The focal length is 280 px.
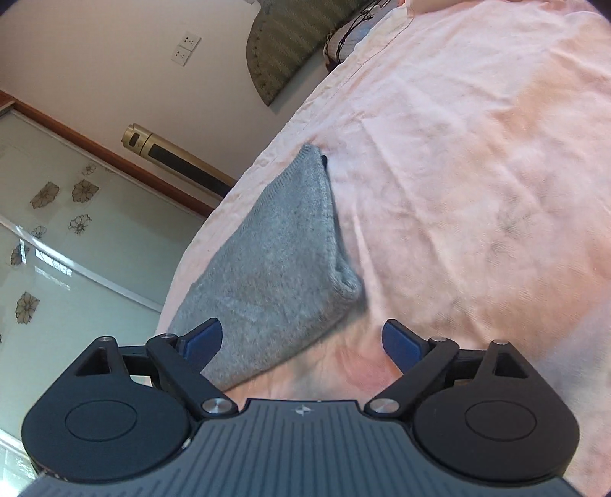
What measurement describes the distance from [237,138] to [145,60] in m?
0.66

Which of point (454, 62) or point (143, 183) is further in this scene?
point (143, 183)

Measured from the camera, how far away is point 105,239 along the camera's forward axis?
1070mm

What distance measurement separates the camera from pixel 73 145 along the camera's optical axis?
3.834 feet

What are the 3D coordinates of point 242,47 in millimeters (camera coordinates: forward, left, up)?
(1002, 264, 936)

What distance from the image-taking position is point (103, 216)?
112.8 cm

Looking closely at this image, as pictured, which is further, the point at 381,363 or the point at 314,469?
the point at 381,363

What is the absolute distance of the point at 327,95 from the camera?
419 millimetres

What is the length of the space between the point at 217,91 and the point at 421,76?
1.24 m

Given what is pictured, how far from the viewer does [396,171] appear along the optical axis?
0.572 feet

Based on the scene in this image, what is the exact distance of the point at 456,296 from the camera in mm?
105

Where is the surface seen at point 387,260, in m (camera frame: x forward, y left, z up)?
(0.150, -0.046, -0.001)

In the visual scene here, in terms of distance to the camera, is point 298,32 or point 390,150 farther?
point 298,32

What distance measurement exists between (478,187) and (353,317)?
95 mm

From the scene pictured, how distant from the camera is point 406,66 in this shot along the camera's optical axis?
0.23 metres

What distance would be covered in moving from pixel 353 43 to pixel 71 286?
1267 millimetres

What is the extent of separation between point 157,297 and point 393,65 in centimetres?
117.3

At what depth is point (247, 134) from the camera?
1.30m

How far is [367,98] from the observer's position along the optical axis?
0.27 metres

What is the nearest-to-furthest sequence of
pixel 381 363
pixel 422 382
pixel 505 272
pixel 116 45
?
1. pixel 422 382
2. pixel 505 272
3. pixel 381 363
4. pixel 116 45

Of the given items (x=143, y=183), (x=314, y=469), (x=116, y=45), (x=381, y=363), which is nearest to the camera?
(x=314, y=469)

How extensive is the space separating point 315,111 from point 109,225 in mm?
1174

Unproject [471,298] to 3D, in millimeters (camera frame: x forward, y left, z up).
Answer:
(98, -67, -16)
